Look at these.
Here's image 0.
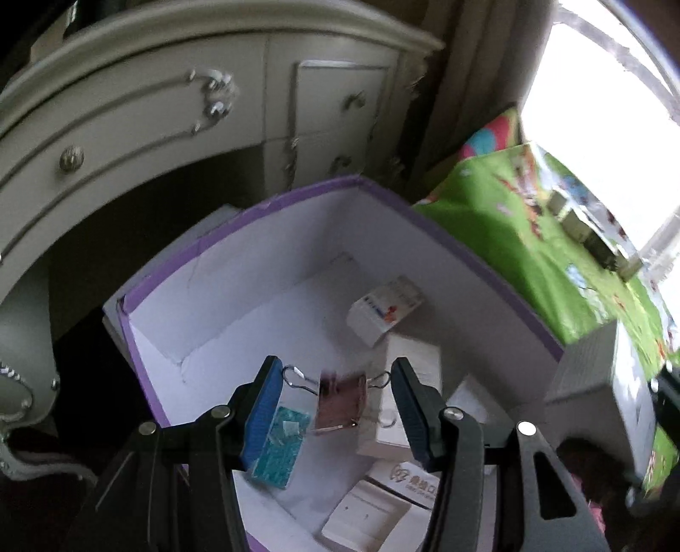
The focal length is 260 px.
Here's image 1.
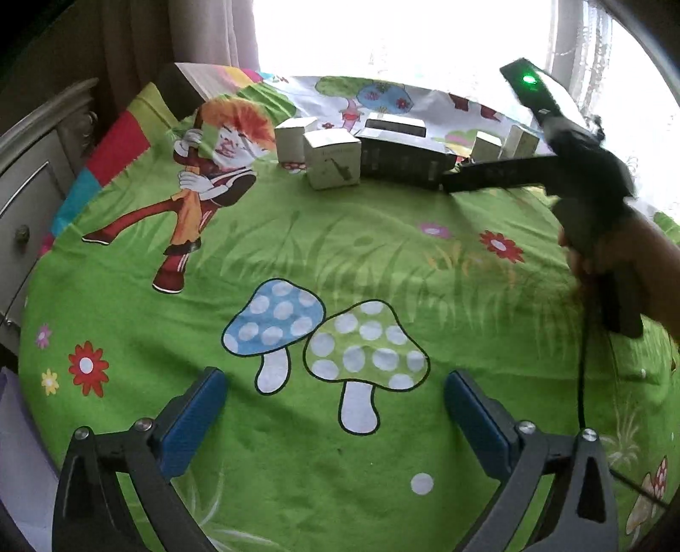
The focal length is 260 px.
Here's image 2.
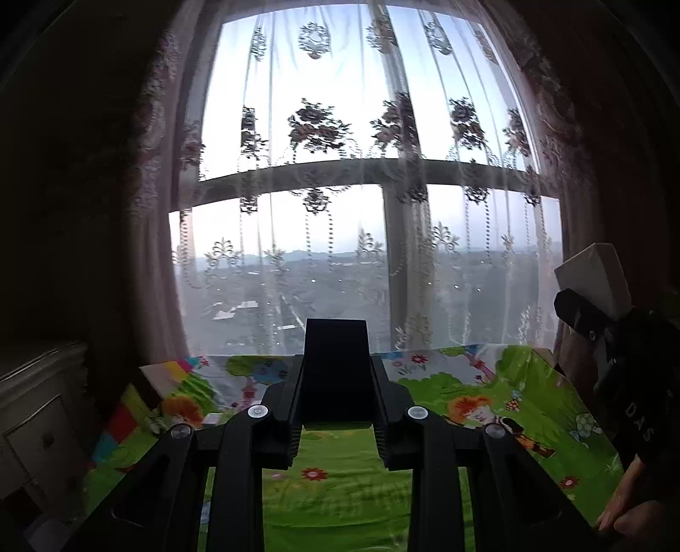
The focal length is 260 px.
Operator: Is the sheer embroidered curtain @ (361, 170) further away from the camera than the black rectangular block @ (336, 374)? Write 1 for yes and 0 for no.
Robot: 1
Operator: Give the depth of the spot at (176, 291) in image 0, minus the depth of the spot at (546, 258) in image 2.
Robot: -47.5 cm
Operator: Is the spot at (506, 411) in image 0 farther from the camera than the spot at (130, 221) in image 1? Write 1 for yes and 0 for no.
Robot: 1
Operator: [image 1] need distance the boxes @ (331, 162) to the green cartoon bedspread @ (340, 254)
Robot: 8.9 cm
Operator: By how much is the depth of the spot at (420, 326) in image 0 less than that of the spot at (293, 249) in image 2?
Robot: 42.2 cm
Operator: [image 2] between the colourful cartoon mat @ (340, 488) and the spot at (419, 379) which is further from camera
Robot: the spot at (419, 379)
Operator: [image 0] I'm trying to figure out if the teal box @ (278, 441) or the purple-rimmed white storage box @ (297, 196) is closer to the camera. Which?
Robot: the teal box
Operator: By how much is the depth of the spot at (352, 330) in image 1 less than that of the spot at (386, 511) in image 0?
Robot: 3.7 cm
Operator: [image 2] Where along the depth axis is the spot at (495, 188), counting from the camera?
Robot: 64.1 cm
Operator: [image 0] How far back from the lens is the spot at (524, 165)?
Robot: 34.0 cm
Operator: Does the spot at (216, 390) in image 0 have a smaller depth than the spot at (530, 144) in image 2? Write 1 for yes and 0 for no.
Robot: 1
